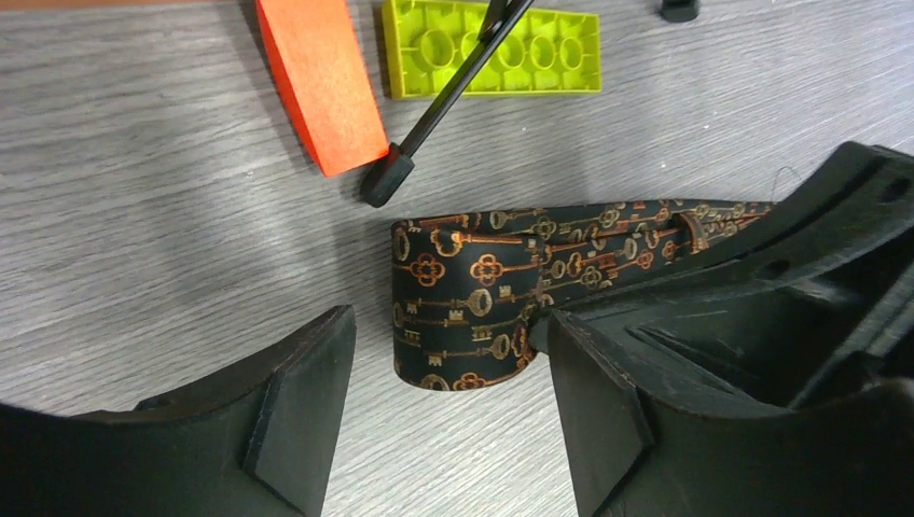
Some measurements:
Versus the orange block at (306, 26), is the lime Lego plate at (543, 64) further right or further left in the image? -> Right.
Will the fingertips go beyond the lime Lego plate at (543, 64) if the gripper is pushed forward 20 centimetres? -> Yes.
